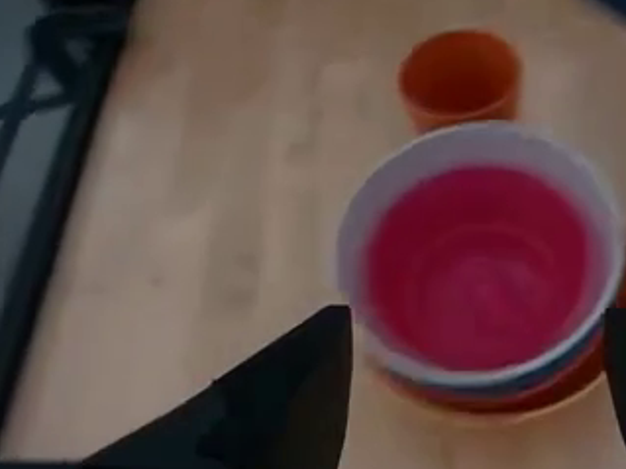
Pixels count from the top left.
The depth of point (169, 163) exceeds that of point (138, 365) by 104 mm.
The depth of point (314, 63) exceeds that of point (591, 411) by 236 mm.
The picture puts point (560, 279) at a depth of 349 mm.
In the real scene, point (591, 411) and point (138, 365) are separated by 299 mm, point to point.
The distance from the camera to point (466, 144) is 358 mm.
